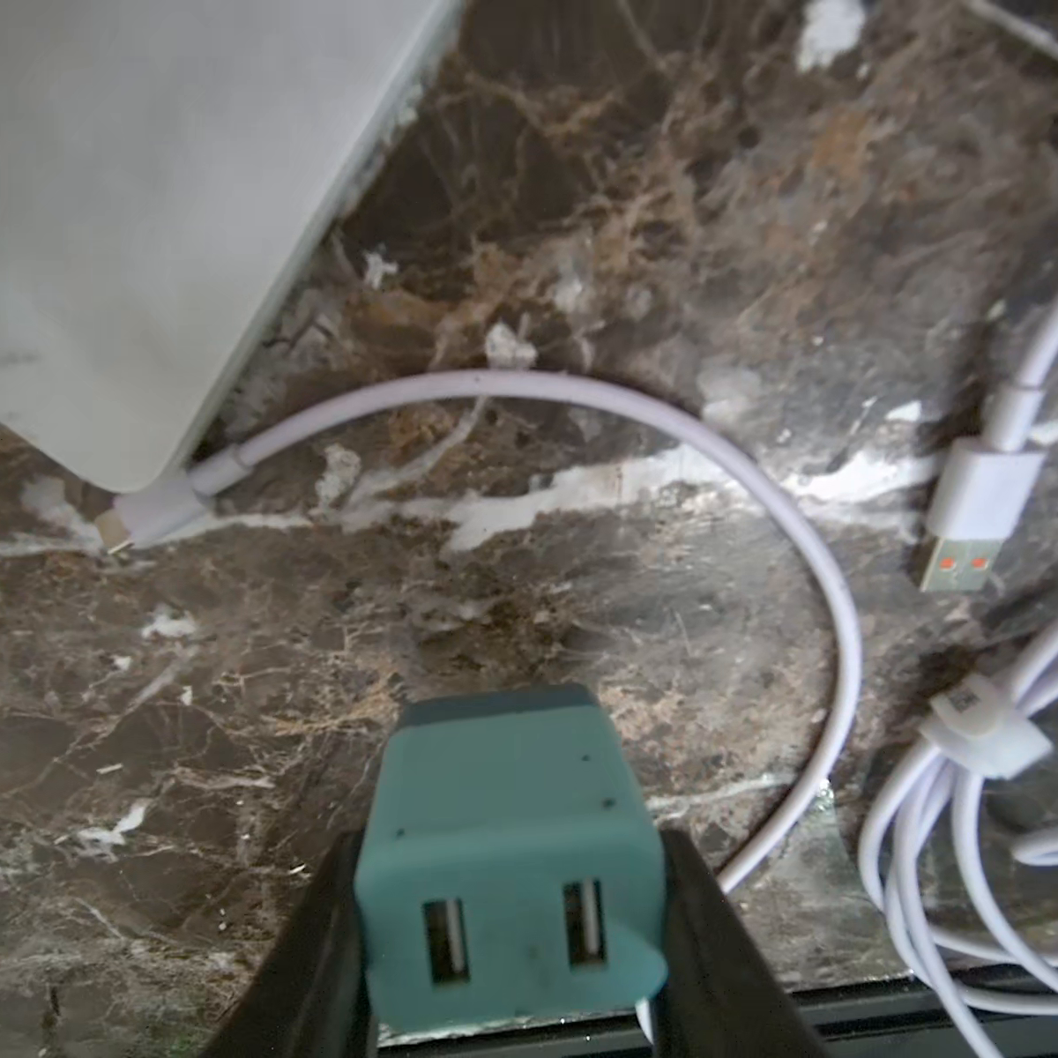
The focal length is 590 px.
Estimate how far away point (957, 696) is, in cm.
12.2
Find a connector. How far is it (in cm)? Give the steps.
Location: (988, 479)
Opposite edges: (946, 590), (999, 450)
Apparent size = √((999 − 946)² + (590 − 450)²) = 150 px
Actual size ≈ 2.7 cm
Distance = focal length × actual size ÷ apparent size = 590 × 2.7 ÷ 150 = 10.6 cm
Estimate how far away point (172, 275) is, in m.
0.089
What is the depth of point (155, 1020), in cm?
19.7
